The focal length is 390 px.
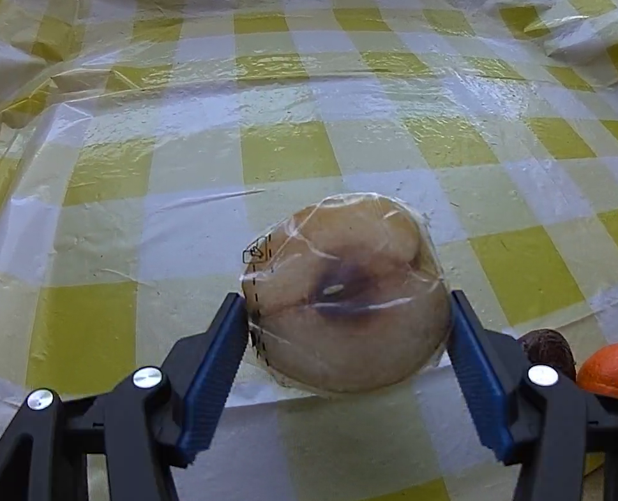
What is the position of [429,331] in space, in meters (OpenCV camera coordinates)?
(0.033, 0.023, 0.105)

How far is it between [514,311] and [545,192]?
0.338 ft

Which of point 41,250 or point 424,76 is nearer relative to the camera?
point 41,250

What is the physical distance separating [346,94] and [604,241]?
21.6cm

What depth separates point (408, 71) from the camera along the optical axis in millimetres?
312

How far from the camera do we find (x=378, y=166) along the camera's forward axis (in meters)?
0.23

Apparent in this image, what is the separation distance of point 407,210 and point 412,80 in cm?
23.3

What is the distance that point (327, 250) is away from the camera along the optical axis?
11.4 centimetres

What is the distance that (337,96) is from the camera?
0.28 meters

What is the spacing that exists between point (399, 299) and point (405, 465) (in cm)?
7.7

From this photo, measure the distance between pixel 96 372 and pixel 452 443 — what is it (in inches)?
5.96

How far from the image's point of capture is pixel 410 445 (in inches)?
5.50

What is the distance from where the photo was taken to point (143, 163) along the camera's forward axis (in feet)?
0.74

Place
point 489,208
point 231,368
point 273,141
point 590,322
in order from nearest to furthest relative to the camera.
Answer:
point 231,368 → point 590,322 → point 489,208 → point 273,141

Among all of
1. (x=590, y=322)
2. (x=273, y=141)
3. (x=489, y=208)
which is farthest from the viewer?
(x=273, y=141)

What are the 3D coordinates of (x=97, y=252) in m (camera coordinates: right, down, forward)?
(-0.111, 0.004, 0.185)

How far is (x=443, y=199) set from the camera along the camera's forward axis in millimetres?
219

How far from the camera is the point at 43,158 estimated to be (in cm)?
22.0

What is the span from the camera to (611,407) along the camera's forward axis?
6.5 cm

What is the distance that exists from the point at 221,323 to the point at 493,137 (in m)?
0.24

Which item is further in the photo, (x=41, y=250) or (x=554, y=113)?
(x=554, y=113)

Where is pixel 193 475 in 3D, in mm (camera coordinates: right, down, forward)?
(-45, 87, 129)

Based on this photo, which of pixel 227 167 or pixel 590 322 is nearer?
pixel 590 322
